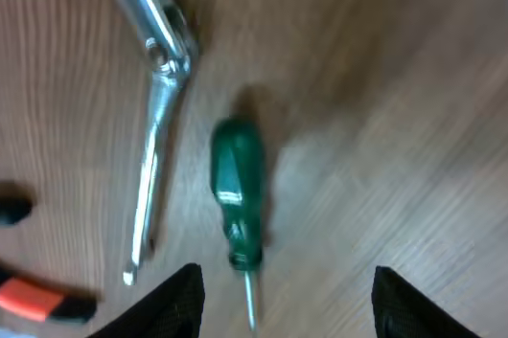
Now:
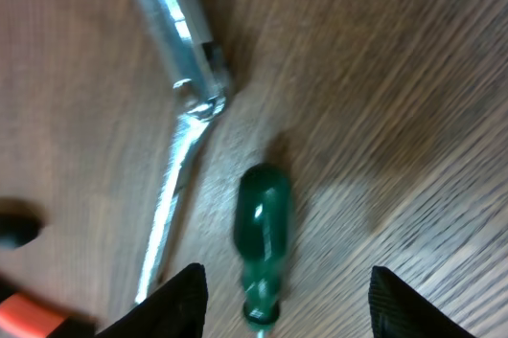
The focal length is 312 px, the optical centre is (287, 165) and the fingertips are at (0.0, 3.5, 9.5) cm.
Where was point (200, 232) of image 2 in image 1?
[183, 191]
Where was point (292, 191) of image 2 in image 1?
[261, 141]
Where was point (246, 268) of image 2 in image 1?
[227, 213]
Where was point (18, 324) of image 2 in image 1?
[19, 305]
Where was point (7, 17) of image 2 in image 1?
out of view
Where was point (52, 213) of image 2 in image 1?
[42, 190]
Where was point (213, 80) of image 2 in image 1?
[177, 39]
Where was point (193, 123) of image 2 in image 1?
[163, 82]
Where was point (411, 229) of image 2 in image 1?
[369, 167]
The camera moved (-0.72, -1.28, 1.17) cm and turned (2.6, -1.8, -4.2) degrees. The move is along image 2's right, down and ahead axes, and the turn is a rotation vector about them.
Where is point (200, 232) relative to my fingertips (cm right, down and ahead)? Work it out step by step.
Same point in image 1: (183, 191)
Lens distortion: small
Without the rotation = (183, 191) rotated by (-2.6, 1.8, 4.2) degrees = (191, 198)
Parallax in y = 198 − 232 = -34 px
Pixels from centre = 198 − 165 = 33 px
Depth = (focal length × move down − pixels from centre × move ahead) ÷ parallax = (312 × (-1.28) − 33 × 1.17) ÷ (-34) = (-399.36 − 38.61) ÷ (-34) = -437.97 ÷ (-34) = 12.9 cm
Right of the camera = (x − centre x) × depth ÷ focal length = (200 − 287) × 12.9 ÷ 312 = -3.6 cm
Down from the camera = (y − centre y) × depth ÷ focal length = (232 − 165) × 12.9 ÷ 312 = 2.8 cm
From the fingertips = (right, down, depth) − fingertips = (-3.6, 2.8, 12.9) − (0.0, 3.5, 9.5) = (-3.6, -0.7, 3.4) cm
Would the fingertips close on that exact spot? no
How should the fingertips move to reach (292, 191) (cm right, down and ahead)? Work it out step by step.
Same point in image 1: (261, 141)
Lens distortion: small
Without the rotation = (261, 141) rotated by (-2.6, 1.8, 4.2) degrees = (272, 154)
Parallax in y = 154 − 191 = -37 px
Pixels from centre = 154 − 165 = -11 px
Depth = (focal length × move down − pixels from centre × move ahead) ÷ parallax = (312 × (-1.28) − (-11) × 1.17) ÷ (-37) = (-399.36 − (-12.87)) ÷ (-37) = -386.49 ÷ (-37) = 10.4 cm
Right of the camera = (x − centre x) × depth ÷ focal length = (292 − 287) × 10.4 ÷ 312 = 0.2 cm
Down from the camera = (y − centre y) × depth ÷ focal length = (191 − 165) × 10.4 ÷ 312 = 0.9 cm
From the fingertips = (right, down, depth) − fingertips = (0.2, 0.9, 10.4) − (0.0, 3.5, 9.5) = (0.2, -2.6, 0.9) cm
Would the fingertips close on that exact spot? no
